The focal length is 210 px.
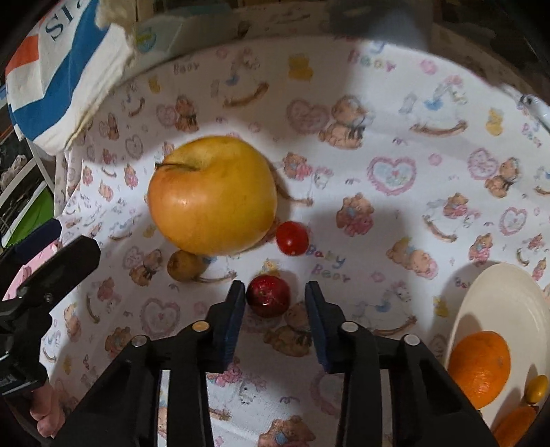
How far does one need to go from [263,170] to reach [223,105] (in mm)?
66

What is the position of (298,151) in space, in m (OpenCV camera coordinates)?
(0.017, -0.059, 0.145)

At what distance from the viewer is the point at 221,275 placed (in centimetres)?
15.1

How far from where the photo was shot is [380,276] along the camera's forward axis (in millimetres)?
139

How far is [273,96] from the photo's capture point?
12.1cm

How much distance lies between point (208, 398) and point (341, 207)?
16.5 cm

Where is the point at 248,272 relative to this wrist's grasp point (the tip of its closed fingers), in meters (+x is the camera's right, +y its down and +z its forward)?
(-0.020, -0.007, 0.022)

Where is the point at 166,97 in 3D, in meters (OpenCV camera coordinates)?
(-0.097, -0.120, 0.142)

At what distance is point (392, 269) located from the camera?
14.2 centimetres

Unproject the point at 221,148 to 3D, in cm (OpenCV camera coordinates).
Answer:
(-3.3, -5.3, 12.3)

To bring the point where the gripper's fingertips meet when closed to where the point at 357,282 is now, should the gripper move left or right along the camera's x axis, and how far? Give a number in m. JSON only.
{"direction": "right", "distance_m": 0.057}

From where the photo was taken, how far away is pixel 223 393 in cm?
9.5

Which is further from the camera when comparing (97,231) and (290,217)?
(97,231)

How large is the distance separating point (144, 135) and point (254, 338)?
225 mm

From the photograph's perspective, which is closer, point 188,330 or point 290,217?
point 188,330

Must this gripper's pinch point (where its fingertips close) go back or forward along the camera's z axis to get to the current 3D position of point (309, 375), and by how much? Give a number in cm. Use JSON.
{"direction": "back", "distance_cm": 2.9}

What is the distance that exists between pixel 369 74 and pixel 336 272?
0.439 ft

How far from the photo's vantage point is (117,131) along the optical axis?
186mm

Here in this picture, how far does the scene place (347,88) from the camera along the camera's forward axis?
0.099 metres

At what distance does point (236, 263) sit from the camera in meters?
0.157

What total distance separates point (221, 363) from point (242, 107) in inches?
6.09

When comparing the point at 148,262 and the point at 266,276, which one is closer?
the point at 266,276

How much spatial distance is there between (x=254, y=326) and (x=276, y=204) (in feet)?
0.273

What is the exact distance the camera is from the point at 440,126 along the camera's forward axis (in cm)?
8.8

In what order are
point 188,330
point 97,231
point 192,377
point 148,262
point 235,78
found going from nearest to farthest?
point 192,377, point 188,330, point 235,78, point 148,262, point 97,231

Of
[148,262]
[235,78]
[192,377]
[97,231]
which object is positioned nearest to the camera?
[192,377]

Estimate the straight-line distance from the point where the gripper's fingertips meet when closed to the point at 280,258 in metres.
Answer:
0.033
